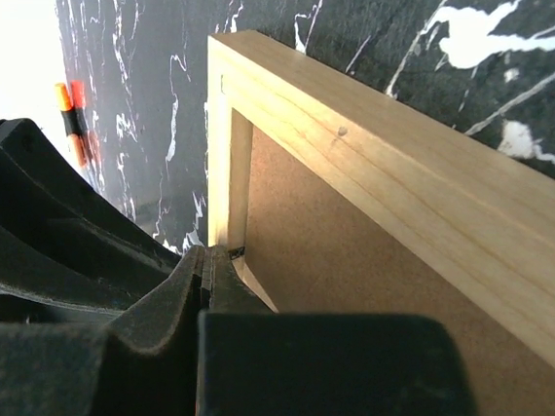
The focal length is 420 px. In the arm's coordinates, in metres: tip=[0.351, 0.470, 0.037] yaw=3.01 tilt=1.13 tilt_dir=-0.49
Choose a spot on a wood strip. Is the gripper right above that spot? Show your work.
Wood strip: pixel (536, 249)
Where the gripper would land: (240, 242)
Error right in the picture ≈ 0.089 m
Error up in the picture ≈ 0.060 m
Picture right, in the arm's axes = (cos(yaw), sin(yaw)) = (cos(3.01), sin(3.01)) = (-0.991, 0.131)
Picture up, in the arm's axes = (-sin(yaw), cos(yaw)) = (-0.131, -0.991)
Move = error right * picture right + error up * picture up = 0.089 * (-0.991, 0.131) + 0.060 * (-0.131, -0.991) = (-0.096, -0.048) m
New position = tip + move = (0.351, 0.470) + (-0.096, -0.048) = (0.255, 0.422) m
Distance to move = sqrt((-0.096)^2 + (-0.048)^2) = 0.107 m
Lined up (within 0.02 m)? 0.107 >= 0.02, so no
